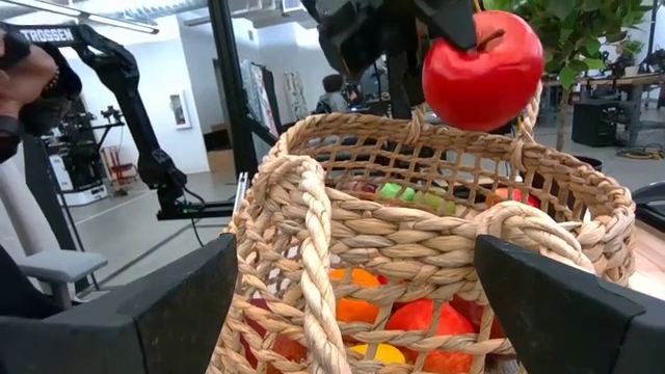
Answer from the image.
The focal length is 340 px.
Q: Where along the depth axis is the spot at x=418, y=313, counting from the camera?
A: It's 0.165 m away.
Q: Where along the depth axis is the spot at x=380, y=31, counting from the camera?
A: It's 0.325 m away.
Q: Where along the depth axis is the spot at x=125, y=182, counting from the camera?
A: It's 4.643 m away.
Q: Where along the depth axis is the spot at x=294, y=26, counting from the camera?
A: It's 5.276 m away.
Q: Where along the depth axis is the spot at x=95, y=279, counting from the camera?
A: It's 2.378 m away.
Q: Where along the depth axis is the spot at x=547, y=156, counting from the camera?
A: It's 0.293 m away.
